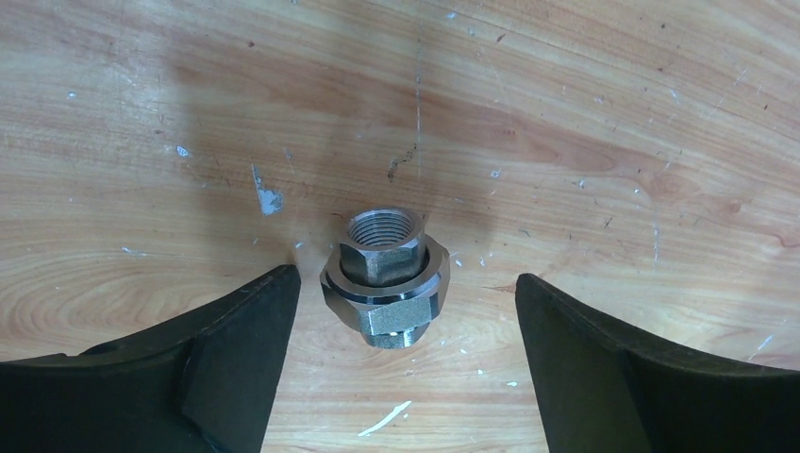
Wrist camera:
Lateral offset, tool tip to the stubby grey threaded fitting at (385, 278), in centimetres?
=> 0.6 centimeters to the left.
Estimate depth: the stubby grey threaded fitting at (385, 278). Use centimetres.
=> 12.6 centimeters.
